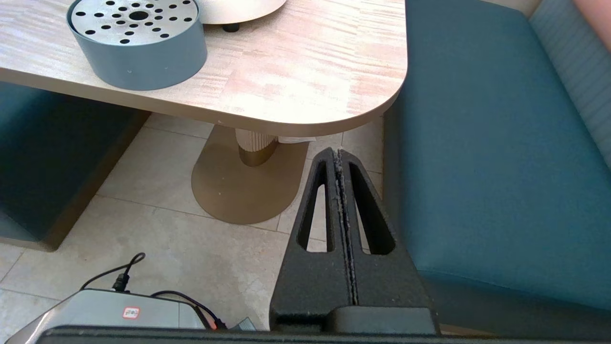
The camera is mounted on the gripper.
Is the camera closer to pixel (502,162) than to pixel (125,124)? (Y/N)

Y

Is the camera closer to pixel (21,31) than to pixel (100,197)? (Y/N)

Y

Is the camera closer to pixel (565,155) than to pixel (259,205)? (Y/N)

Y

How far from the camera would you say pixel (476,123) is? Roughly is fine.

~30 inches

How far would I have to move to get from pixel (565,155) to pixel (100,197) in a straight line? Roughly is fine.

~53 inches

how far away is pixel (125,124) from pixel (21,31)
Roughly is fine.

~31 inches

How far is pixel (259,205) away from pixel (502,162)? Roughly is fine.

~28 inches

